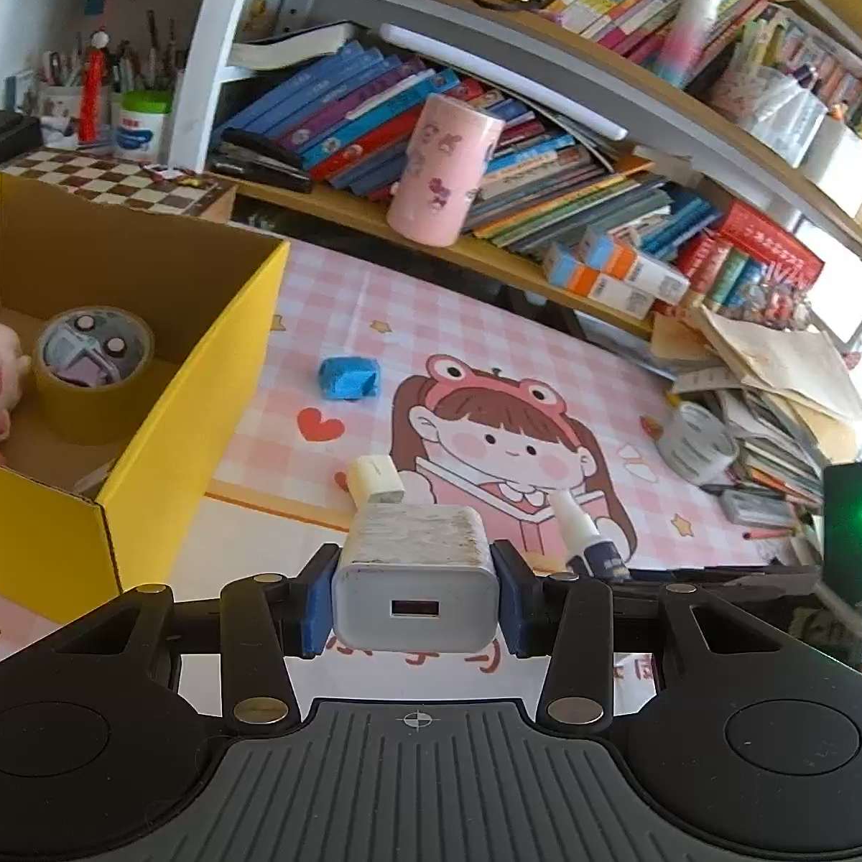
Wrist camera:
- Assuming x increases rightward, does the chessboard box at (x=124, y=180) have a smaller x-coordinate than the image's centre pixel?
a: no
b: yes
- b
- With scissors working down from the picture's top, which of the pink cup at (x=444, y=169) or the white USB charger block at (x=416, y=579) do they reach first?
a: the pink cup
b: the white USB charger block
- a
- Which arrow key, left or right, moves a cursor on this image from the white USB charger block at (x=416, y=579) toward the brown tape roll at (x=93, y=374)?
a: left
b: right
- a
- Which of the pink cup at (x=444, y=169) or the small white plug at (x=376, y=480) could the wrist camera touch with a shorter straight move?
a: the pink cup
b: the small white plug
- b
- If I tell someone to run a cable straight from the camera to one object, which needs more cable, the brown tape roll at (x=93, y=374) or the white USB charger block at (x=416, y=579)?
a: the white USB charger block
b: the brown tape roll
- b
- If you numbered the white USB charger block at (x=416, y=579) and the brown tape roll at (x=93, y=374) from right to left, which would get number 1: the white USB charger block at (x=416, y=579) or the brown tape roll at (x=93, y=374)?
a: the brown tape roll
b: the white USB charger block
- b
